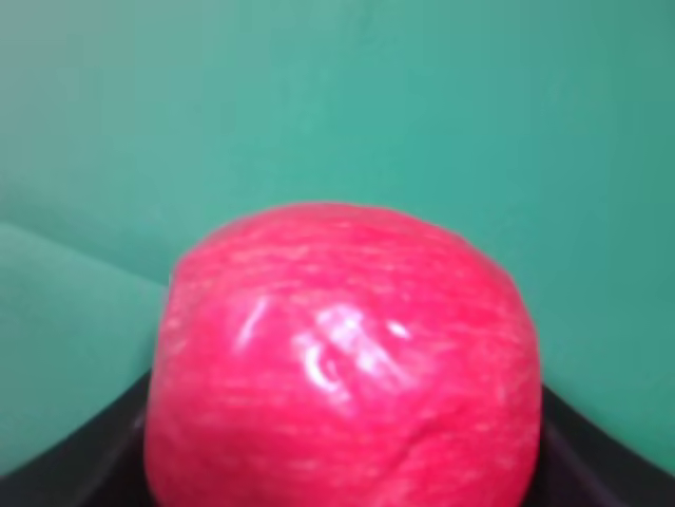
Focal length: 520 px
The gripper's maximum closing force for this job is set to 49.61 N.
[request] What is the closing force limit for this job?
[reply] 49.61 N
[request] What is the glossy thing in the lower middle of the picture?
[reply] It is a rounded, reddish-pink object with a shiny, slightly wrinkled surface, but I can't tell exactly what it is.
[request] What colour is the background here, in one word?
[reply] Green
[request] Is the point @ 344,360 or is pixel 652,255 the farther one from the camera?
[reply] pixel 652,255
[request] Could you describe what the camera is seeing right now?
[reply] A shiny, rounded reddish-pink object fills the lower middle of the view, with dark shapes at the bottom on either side of it. Behind it is a plain green background with a faint diagonal edge on the left.
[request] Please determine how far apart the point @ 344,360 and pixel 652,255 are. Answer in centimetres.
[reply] 14.7 centimeters
